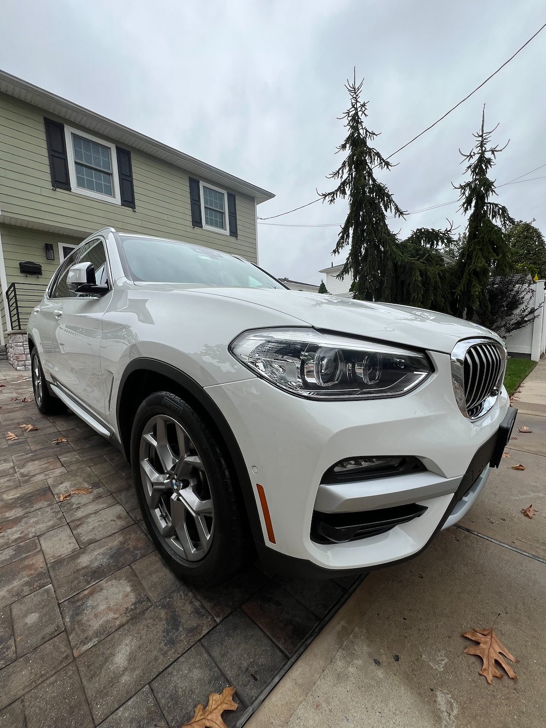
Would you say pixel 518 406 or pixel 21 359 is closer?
pixel 518 406

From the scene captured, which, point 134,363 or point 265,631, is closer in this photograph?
point 265,631

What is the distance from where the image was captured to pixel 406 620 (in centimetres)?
128

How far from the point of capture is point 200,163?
9945mm

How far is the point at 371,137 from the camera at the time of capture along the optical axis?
734 centimetres

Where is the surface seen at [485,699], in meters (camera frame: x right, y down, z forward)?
(0.64, 1.02, 1.02)

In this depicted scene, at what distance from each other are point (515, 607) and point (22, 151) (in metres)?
10.6

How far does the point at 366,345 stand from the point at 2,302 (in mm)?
10031

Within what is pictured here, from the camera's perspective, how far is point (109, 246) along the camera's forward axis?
7.02 ft

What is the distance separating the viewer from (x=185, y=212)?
10.1m

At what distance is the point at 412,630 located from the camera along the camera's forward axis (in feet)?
4.07

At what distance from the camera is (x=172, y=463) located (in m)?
1.45

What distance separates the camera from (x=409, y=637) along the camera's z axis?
3.98 ft

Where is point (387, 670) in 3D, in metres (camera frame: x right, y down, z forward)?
(0.37, 1.01, 1.10)

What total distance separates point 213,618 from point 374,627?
0.62m

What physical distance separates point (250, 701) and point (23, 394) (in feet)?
18.7

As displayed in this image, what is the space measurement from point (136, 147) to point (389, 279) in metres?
7.57

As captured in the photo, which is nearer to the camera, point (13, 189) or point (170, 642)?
point (170, 642)

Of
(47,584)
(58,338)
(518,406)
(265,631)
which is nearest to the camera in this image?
(265,631)

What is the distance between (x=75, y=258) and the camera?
313cm

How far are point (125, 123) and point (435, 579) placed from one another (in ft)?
36.2

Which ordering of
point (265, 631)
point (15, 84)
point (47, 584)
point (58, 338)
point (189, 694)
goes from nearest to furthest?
point (189, 694) → point (265, 631) → point (47, 584) → point (58, 338) → point (15, 84)

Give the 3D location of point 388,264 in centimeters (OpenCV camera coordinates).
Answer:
(259, -225, 755)
